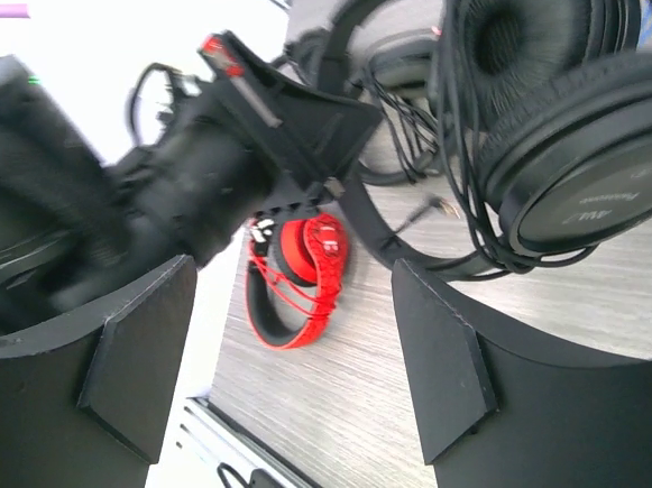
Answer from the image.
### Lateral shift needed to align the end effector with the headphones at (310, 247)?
Right: 0.5 in

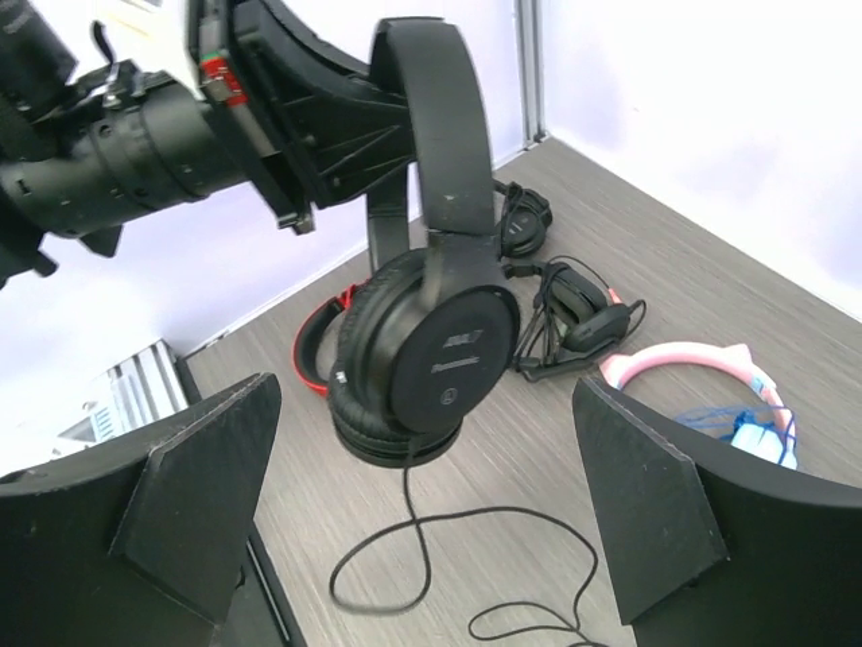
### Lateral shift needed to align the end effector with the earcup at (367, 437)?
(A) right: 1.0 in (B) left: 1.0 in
B

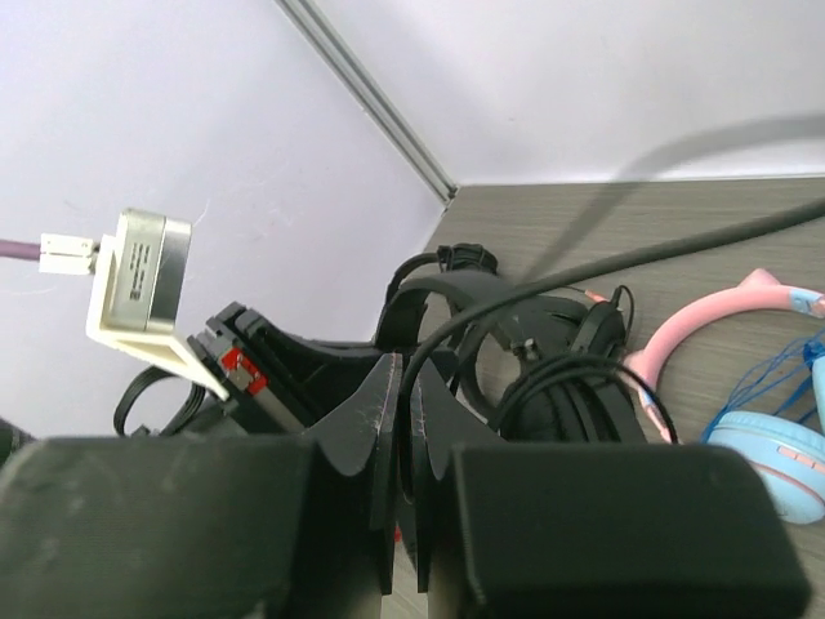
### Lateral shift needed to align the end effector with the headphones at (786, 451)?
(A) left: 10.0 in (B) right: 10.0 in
B

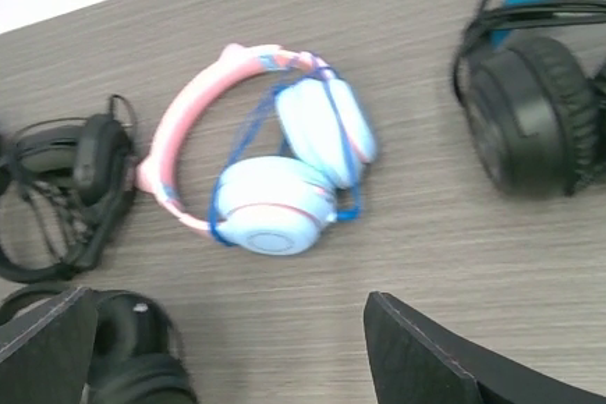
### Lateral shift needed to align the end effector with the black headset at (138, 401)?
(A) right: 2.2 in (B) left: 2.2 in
B

